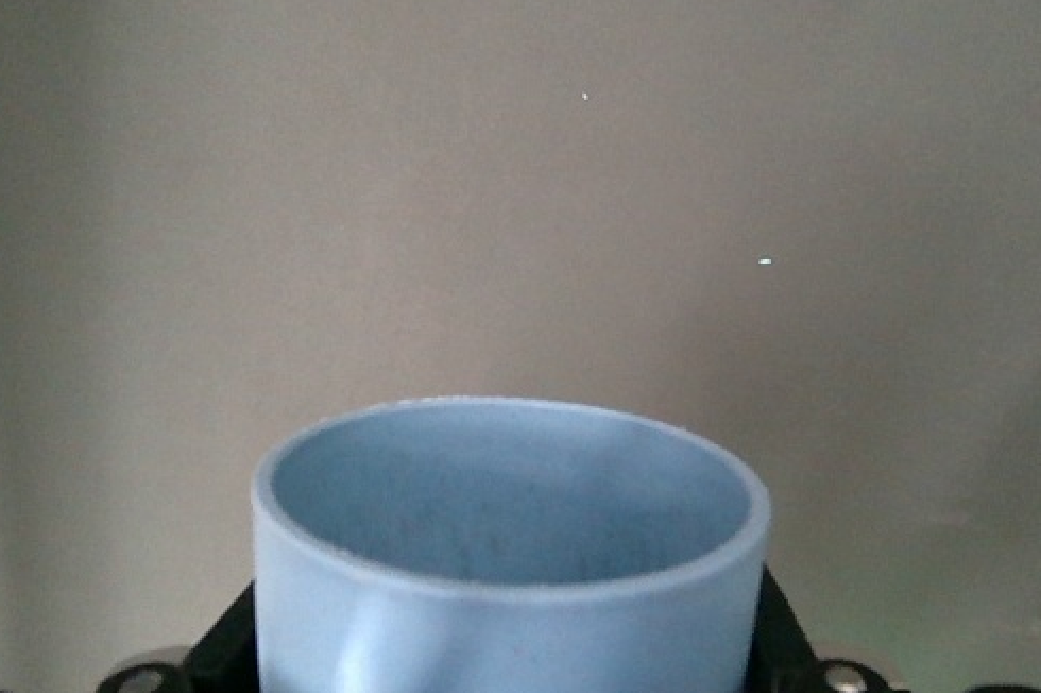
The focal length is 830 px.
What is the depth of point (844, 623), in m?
0.695
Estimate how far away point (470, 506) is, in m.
0.160
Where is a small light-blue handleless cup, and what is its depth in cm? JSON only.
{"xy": [570, 640], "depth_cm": 9.2}
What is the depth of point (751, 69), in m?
0.478
